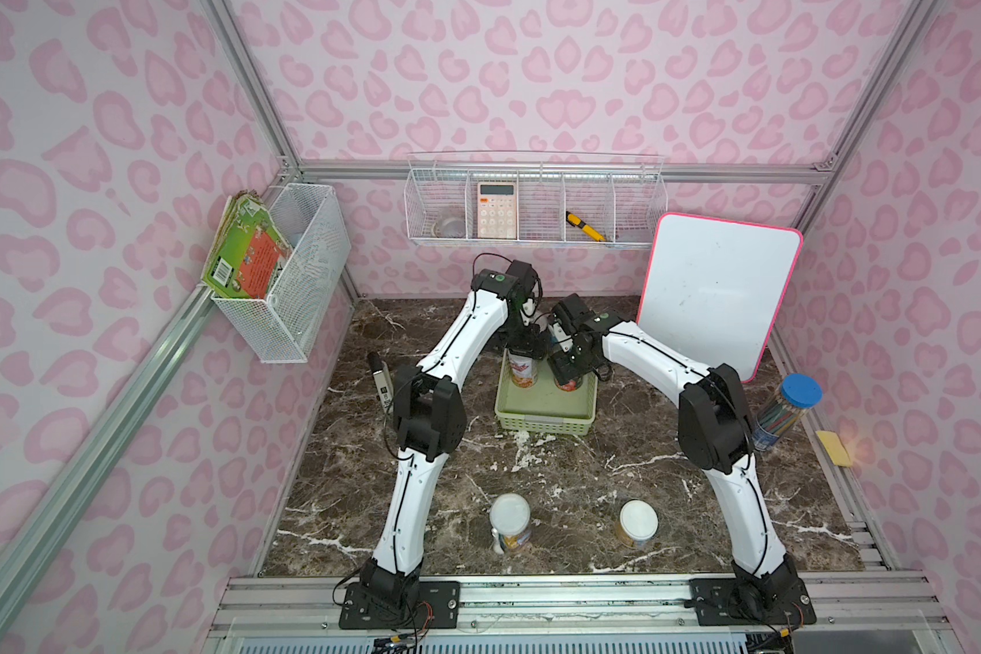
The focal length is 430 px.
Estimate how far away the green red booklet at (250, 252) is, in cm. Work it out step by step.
Opposite edges: (234, 299), (265, 206)
Physical span: about 17.5 cm
Span in the image = sqrt((265 - 234)^2 + (299 - 206)^2) = 98 px
Distance from the camera = focal length * physical span / span in the image = 430 * 17.5 / 98 = 76.8 cm
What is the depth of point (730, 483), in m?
0.601
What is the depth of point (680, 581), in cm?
78.2
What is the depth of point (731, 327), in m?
0.924
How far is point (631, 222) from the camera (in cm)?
104.5
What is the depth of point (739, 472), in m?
0.606
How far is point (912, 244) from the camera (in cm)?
80.0
